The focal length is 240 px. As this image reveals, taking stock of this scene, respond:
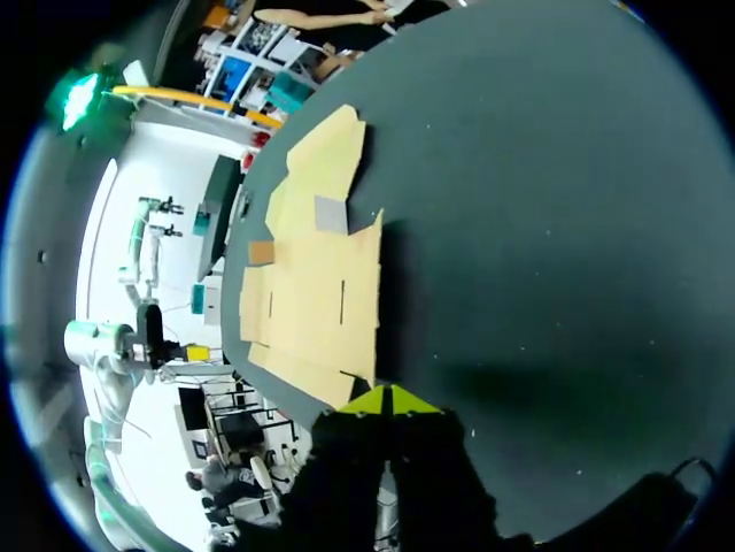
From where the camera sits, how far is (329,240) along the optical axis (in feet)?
0.880

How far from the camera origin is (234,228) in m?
0.674

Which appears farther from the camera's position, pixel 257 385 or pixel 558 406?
pixel 257 385

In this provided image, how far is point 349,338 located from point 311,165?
0.279 m

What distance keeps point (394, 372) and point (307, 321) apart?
142mm

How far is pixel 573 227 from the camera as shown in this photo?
0.109 m

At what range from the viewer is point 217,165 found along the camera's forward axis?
106.6 cm

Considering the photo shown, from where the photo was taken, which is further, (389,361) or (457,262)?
(389,361)

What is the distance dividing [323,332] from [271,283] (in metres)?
0.177

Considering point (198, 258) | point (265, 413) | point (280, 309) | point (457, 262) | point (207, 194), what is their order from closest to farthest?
point (457, 262), point (280, 309), point (207, 194), point (265, 413), point (198, 258)

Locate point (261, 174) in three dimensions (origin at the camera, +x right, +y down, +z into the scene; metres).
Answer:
(-0.351, -0.345, 0.556)

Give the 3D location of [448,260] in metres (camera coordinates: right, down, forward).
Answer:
(0.046, -0.025, 0.168)

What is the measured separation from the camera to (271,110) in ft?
7.335

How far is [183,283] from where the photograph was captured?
2.222m

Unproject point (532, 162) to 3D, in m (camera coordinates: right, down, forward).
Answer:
(0.103, -0.093, 0.126)

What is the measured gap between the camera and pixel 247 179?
0.683 m

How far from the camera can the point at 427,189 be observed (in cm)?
18.5

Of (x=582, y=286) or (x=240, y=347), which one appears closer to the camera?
(x=582, y=286)

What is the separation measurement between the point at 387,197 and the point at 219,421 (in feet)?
9.719

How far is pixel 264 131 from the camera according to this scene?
263.1cm

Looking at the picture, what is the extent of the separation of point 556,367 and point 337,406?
0.189 metres

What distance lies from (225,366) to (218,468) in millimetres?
1326

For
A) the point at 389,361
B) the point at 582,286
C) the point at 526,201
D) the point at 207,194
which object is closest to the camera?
the point at 582,286
